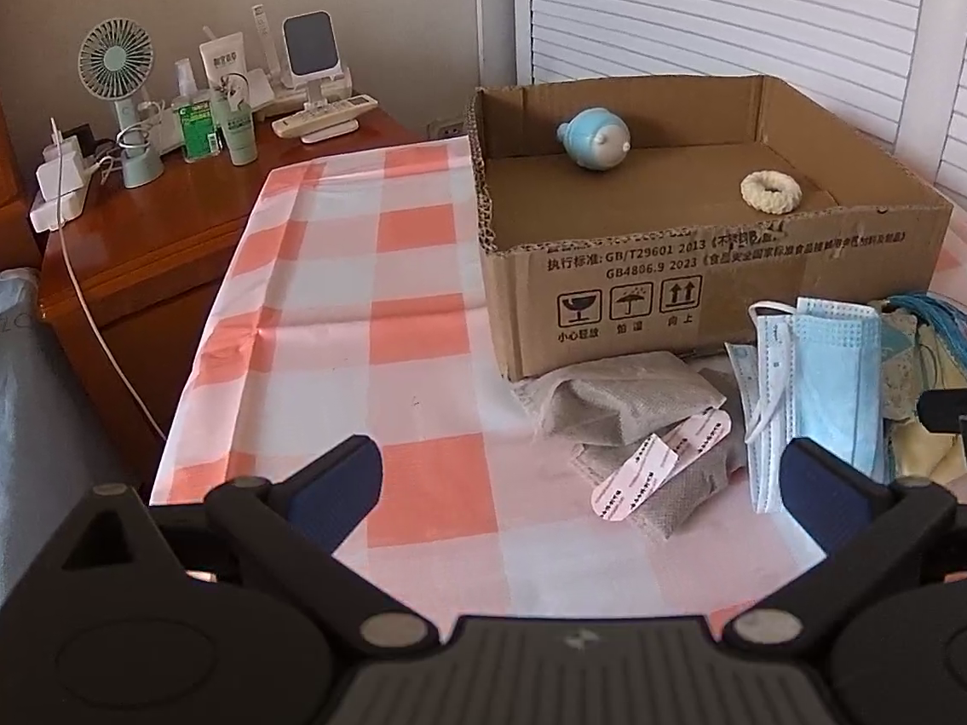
distance between the open cardboard box at 708,284 and the wooden nightstand at 154,233 (mm)	564
nearest to cam (the small fan at 116,62|the blue round toy at 595,139)	blue round toy
the blue round toy at 595,139 physical width (mm)	48
far object the open cardboard box at 708,284 vs the wooden nightstand at 154,233	wooden nightstand
depth of the grey pouch at 631,403 (mm)	267
spatial distance the blue round toy at 595,139 to the grey pouch at 631,403 (mm)	242
